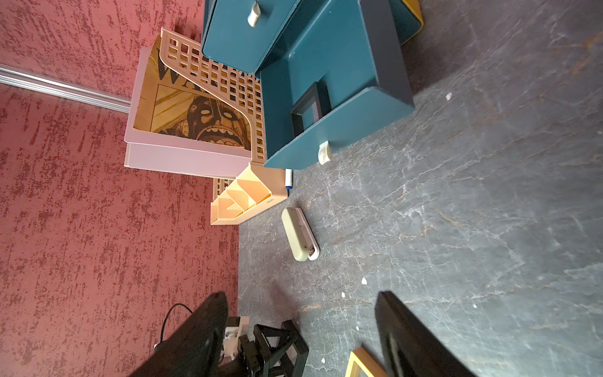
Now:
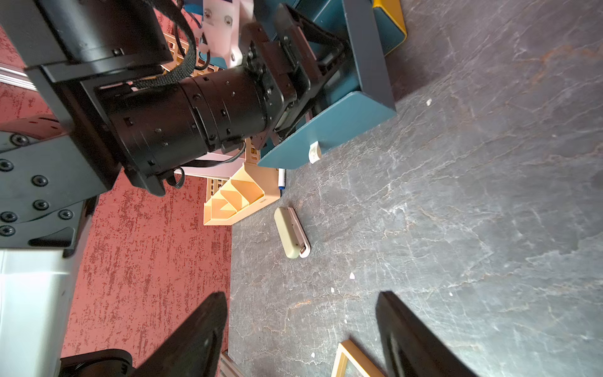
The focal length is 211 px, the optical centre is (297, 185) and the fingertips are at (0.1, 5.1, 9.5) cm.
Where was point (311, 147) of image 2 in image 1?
[320, 147]
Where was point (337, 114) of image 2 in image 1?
[349, 112]
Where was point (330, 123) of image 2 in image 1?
[342, 121]
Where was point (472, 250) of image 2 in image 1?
[500, 259]
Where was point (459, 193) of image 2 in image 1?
[484, 196]
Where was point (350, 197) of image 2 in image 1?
[361, 198]
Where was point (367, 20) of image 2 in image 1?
[382, 8]
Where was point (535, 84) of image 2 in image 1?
[576, 74]
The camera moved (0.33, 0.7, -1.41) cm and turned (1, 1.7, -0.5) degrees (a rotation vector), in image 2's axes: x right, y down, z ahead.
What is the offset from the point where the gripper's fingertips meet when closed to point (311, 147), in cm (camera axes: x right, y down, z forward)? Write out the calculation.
Same point in image 1: (320, 147)
Lens distortion: small
Without the rotation = (320, 147) rotated by (-1, -1.7, 0.5) degrees = (314, 151)
Shift in y = 151 − 147 = 4 px, too small to triangulate
Depth by eye ≈ 26.0 cm
Right of the camera ≈ 1.7 cm
Down from the camera ≈ -4.3 cm
Offset = (right, down, depth) − fingertips = (1.7, -4.3, 26.0) − (0.1, 5.1, 9.5) = (1.6, -9.4, 16.5) cm
If I closed now, would that point be between the fingertips? no
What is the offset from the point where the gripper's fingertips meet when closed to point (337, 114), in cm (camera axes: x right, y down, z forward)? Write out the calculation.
Same point in image 1: (349, 112)
Lens distortion: small
Without the rotation = (349, 112) rotated by (-1, -1.7, 0.5) degrees = (343, 117)
Shift in x = 343 − 337 = 6 px, too small to triangulate
Depth by eye ≈ 20.3 cm
Right of the camera ≈ 3.8 cm
Down from the camera ≈ -6.3 cm
Offset = (right, down, depth) − fingertips = (3.8, -6.3, 20.3) − (0.1, 5.1, 9.5) = (3.7, -11.4, 10.8) cm
If I closed now, would that point be between the fingertips? no
